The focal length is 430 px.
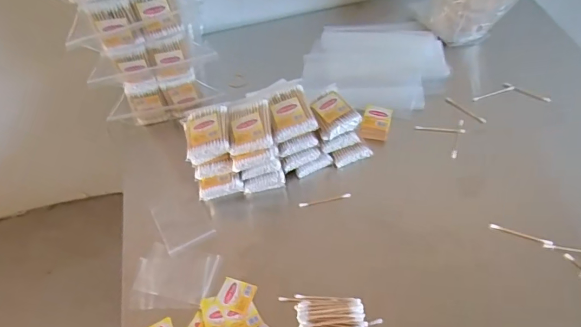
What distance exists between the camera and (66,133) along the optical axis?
1078mm

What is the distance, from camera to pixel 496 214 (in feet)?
1.86

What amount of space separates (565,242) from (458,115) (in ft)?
0.74

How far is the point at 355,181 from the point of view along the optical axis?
60.8cm

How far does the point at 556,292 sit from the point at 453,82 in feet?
1.33

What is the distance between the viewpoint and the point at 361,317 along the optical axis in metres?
0.49

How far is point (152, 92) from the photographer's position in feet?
2.15

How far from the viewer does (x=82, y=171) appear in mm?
1149

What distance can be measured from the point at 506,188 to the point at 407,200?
13.9cm

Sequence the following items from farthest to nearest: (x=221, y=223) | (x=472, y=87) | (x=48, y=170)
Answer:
1. (x=48, y=170)
2. (x=472, y=87)
3. (x=221, y=223)

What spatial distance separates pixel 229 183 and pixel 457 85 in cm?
47.2

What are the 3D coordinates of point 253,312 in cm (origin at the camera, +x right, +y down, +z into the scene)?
(-4.4, 17.8, 51.6)

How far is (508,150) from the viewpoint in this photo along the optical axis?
0.62 m

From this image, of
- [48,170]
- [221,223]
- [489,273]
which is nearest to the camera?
[489,273]

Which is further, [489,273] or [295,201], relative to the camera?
[295,201]

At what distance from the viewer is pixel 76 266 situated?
1.05 metres

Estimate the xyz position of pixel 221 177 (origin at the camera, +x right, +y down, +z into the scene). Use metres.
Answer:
(-0.091, 0.018, 0.571)

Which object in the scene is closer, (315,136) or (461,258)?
(461,258)

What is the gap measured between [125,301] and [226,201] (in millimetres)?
185

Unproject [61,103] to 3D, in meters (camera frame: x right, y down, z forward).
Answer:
(-0.555, -0.147, 1.040)

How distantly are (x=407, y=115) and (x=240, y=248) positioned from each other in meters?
0.32

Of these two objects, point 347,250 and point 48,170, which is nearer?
point 347,250

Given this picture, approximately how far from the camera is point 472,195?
0.59 m
